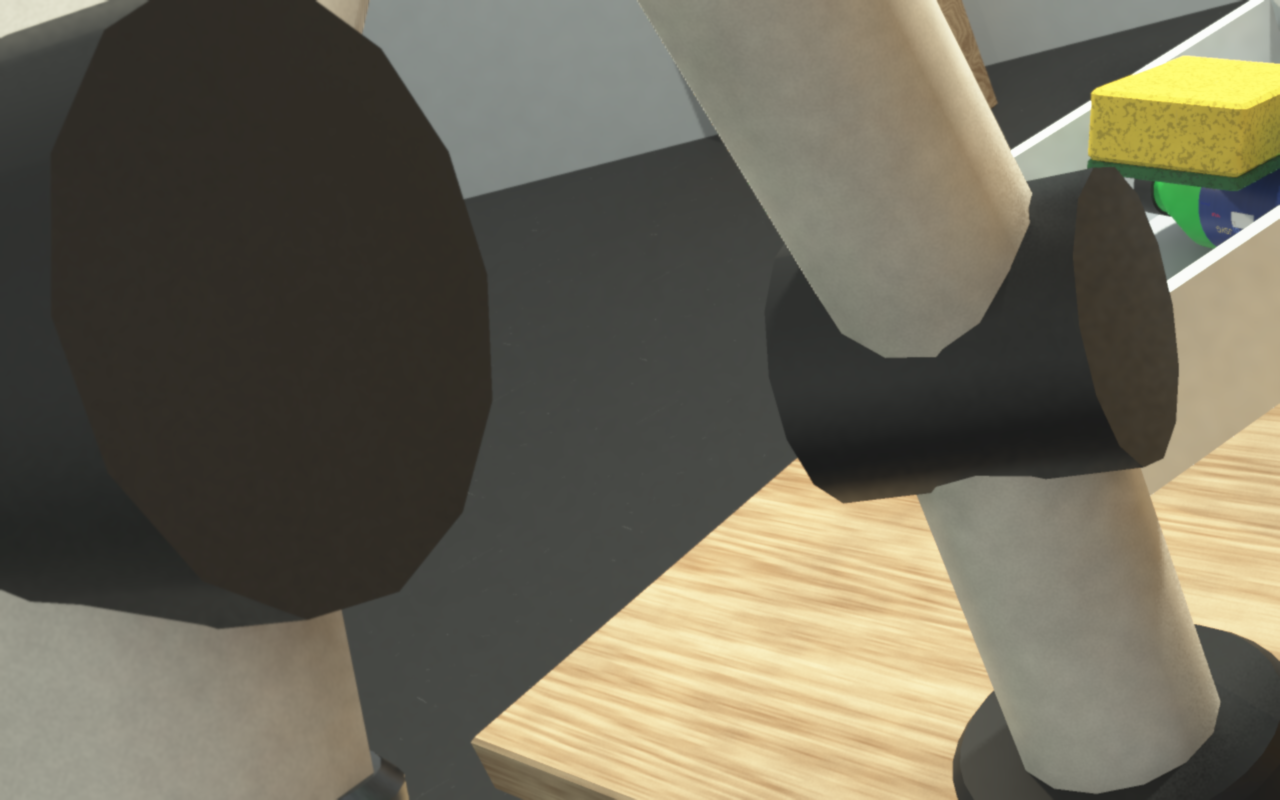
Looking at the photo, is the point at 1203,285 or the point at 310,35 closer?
the point at 310,35

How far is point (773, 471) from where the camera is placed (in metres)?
2.59

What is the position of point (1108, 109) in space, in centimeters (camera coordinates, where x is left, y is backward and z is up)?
(-20.7, -88.8, 12.8)

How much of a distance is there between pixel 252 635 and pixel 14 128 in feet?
0.25

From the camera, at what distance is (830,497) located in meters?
0.93

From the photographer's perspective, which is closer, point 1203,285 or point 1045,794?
point 1045,794

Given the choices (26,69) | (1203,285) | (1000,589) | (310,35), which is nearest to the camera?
(26,69)

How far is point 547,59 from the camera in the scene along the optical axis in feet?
12.87

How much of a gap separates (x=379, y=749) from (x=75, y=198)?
219.5 cm

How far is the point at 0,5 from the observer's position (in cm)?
27.9

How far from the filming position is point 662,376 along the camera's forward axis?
2.99 meters

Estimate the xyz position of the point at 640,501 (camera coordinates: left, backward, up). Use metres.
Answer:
(-0.001, -2.665, -0.134)

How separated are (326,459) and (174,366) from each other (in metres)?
0.03

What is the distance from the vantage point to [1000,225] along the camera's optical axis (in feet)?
1.77

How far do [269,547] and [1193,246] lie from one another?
0.81 m

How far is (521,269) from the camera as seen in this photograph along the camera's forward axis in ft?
11.97

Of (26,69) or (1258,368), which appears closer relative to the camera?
(26,69)

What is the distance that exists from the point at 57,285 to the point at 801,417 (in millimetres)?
367

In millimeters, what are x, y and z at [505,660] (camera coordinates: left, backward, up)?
(163, -2440, -316)

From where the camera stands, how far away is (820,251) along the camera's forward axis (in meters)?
0.54

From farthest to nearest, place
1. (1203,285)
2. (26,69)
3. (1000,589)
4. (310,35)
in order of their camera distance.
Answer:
(1203,285)
(1000,589)
(310,35)
(26,69)

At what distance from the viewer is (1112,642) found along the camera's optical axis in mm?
602
